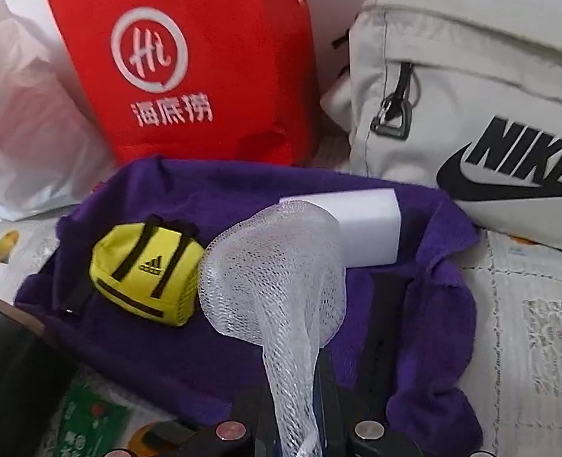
What distance is the surface at <75, 174> from the camera at? Answer: 391 mm.
depth from camera for the surface at <542, 371> Answer: 182 mm.
How far is the surface at <21, 326> from me, looking through this camera? Answer: 207 mm.
Need depth of the surface at <347, 23> from the camera. Answer: 351 mm.
Which sits further from the lens, the surface at <487, 117> or the surface at <544, 350>? Answer: The surface at <487, 117>.
Depth reading at the surface at <345, 337>? Answer: 228 mm.
